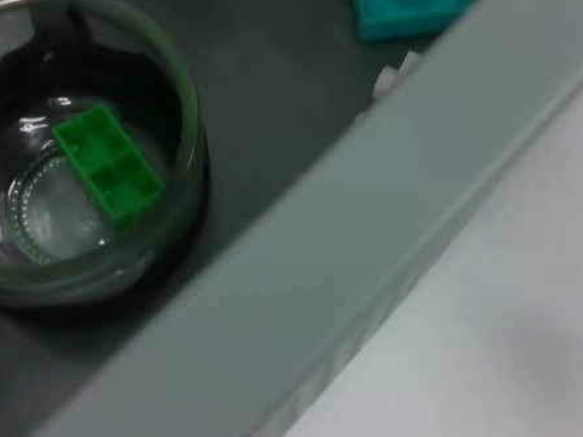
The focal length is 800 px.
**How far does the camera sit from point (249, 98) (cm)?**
23.2 centimeters

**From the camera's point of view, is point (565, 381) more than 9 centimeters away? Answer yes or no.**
yes

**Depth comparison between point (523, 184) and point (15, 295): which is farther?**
point (523, 184)

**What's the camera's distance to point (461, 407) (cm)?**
20.6 centimeters

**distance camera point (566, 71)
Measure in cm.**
6.3 centimeters

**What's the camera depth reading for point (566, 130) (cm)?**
23.2 centimeters

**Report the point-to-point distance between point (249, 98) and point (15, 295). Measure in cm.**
9.4 centimeters

